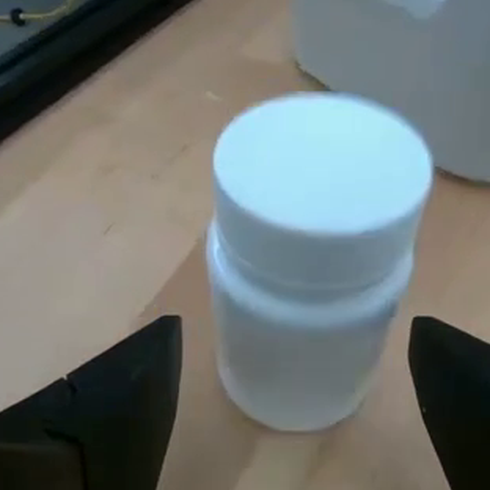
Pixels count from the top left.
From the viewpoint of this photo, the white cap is 3.2 inches away.
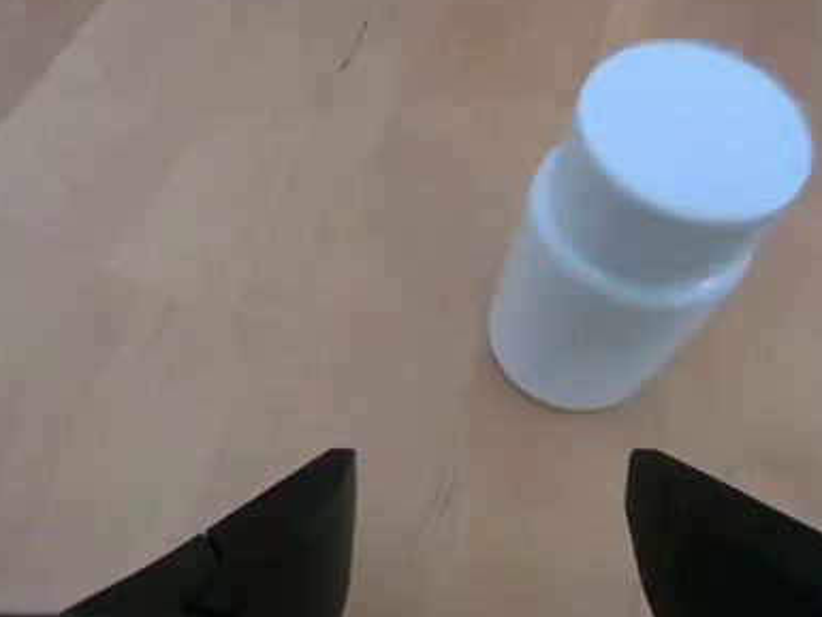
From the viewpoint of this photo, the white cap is 3.9 inches away.
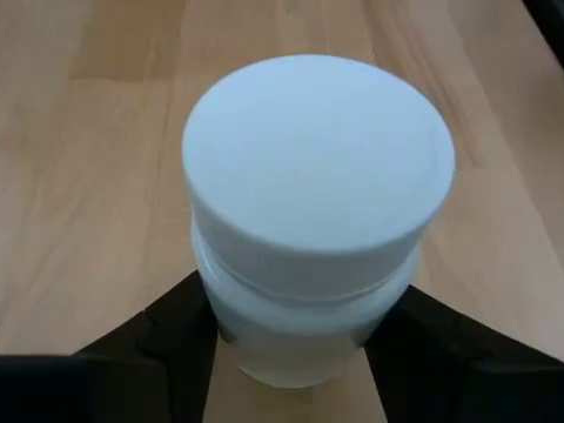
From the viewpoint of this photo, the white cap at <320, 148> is 2.1 inches away.
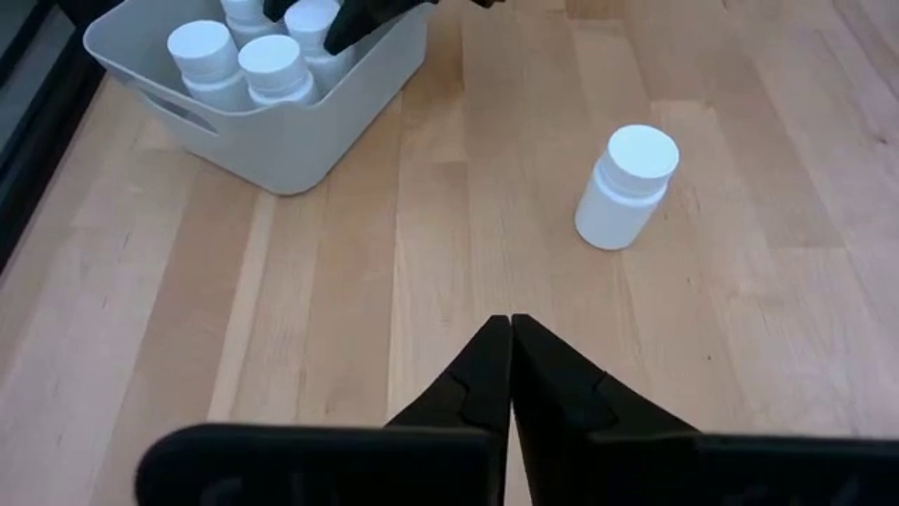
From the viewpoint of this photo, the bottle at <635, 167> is 8.8 inches away.
